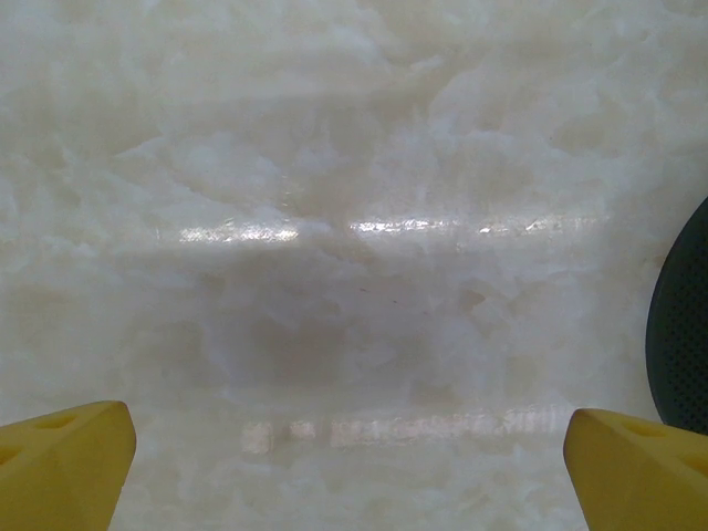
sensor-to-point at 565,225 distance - 20.4 centimetres
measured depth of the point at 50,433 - 7.6 centimetres
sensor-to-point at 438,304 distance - 20.7 centimetres
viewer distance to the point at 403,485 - 22.1 centimetres
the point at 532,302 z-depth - 20.9 centimetres
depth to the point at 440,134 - 19.4 centimetres
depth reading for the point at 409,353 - 21.0 centimetres
